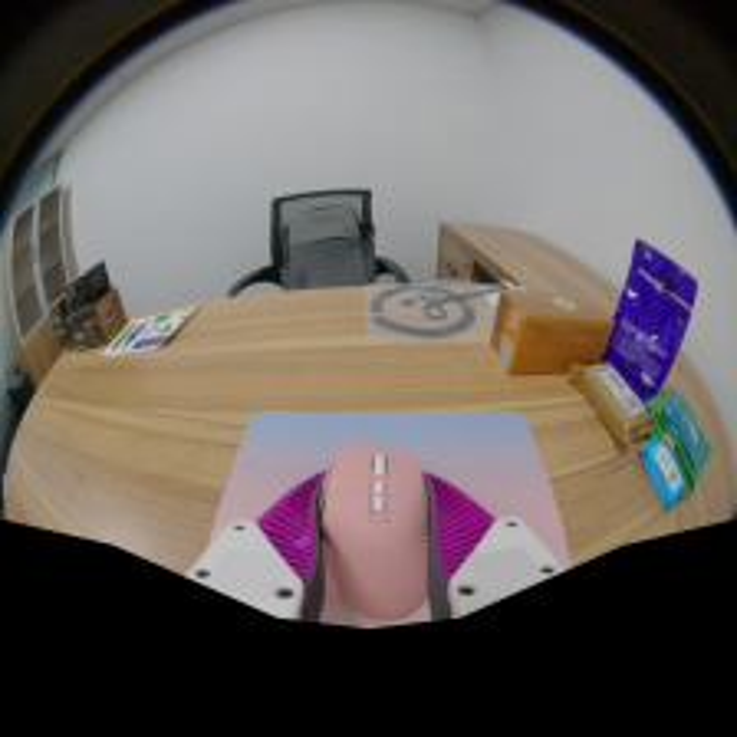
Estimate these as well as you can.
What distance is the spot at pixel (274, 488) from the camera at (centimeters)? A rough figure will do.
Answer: The spot at pixel (274, 488) sits about 20 cm away.
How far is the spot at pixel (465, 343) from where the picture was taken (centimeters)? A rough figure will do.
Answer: I'd say 35 cm.
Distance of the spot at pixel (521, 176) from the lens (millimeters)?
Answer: That's 1072 mm.
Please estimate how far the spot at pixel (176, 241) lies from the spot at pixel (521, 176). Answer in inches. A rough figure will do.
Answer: Best guess: 80 in.
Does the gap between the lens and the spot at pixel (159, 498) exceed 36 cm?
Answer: no
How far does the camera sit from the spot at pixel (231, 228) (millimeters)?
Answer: The camera is 1362 mm from the spot at pixel (231, 228).
